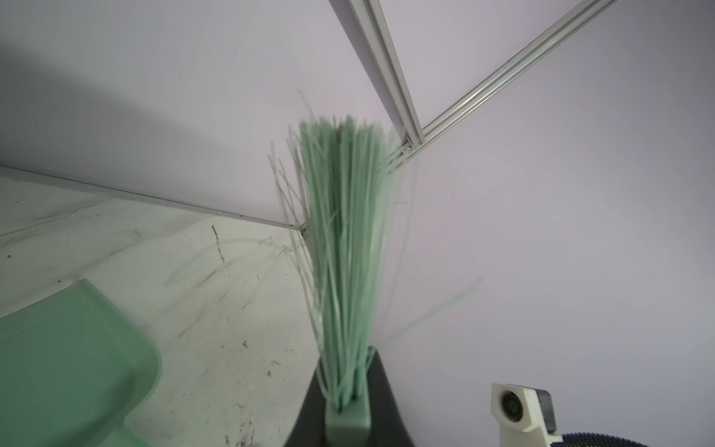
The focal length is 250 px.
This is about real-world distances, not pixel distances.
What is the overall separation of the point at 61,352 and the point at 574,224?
0.780 meters

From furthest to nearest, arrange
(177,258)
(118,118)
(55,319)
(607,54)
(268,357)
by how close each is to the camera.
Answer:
(607,54), (268,357), (177,258), (118,118), (55,319)

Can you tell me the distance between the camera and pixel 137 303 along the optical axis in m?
0.289

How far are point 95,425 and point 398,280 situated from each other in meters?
0.553

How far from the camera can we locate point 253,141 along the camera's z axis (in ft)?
1.348

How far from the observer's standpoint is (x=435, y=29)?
1.321 ft

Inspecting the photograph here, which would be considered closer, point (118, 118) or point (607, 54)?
point (118, 118)

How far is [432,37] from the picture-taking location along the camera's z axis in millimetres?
415

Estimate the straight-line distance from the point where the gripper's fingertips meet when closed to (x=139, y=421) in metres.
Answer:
0.278

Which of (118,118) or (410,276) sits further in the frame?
(410,276)

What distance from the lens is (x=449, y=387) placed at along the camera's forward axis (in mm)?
575

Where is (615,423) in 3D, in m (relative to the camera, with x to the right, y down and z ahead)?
(0.486, 0.350, 0.462)

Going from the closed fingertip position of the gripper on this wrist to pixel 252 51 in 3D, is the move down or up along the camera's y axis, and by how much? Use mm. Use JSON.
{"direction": "up", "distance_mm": 240}

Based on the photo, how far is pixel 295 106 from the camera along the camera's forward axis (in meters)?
0.397

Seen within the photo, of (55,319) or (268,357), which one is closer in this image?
(55,319)

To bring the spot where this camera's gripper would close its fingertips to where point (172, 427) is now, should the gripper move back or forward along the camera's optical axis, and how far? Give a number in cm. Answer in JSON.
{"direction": "forward", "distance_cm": 16.2}

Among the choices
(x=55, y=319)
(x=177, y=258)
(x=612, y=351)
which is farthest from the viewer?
(x=612, y=351)

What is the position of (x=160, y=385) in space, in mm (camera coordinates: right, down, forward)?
(-202, 164, 267)

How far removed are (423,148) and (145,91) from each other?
1.854 ft

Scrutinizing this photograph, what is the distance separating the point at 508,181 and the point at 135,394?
696 millimetres

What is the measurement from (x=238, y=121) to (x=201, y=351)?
0.295m

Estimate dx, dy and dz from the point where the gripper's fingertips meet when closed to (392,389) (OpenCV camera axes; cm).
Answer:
(10.4, 34.0, 52.9)

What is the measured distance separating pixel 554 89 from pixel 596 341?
493mm

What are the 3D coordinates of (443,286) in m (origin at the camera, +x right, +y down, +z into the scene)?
(0.222, 0.148, 0.604)

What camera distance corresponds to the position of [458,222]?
60.8cm

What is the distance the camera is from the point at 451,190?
2.039 feet

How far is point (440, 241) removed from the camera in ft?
2.029
